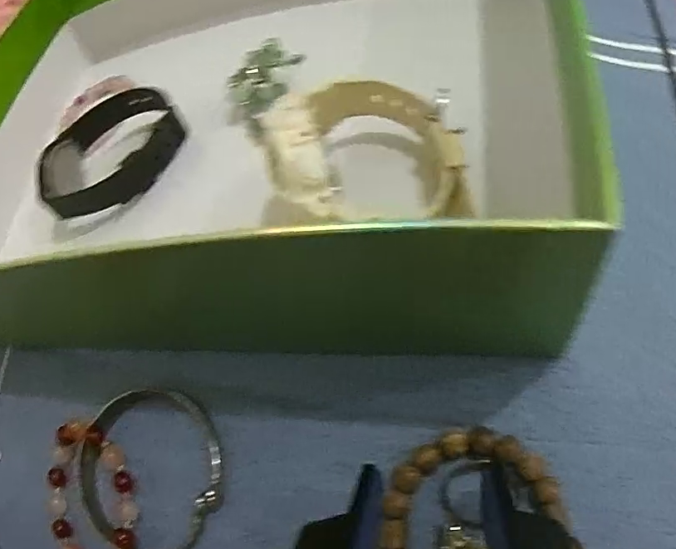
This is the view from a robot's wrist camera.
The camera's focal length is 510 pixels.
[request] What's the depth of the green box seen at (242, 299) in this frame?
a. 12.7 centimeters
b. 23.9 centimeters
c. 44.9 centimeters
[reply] a
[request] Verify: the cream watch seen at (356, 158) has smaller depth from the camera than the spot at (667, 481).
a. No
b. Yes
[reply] a
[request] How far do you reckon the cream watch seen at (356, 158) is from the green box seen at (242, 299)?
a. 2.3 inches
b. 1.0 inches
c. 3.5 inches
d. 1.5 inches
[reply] c
